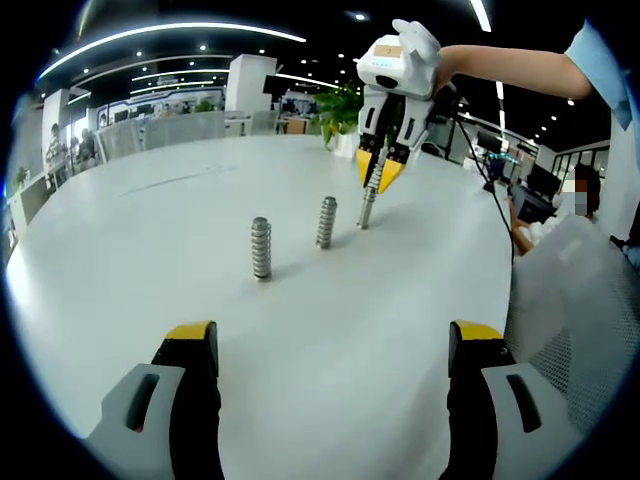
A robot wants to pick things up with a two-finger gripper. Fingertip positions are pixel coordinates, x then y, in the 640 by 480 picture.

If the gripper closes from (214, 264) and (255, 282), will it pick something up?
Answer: No

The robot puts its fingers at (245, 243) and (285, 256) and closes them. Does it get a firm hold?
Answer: Yes

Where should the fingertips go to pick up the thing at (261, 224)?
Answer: [[247, 257], [276, 247]]

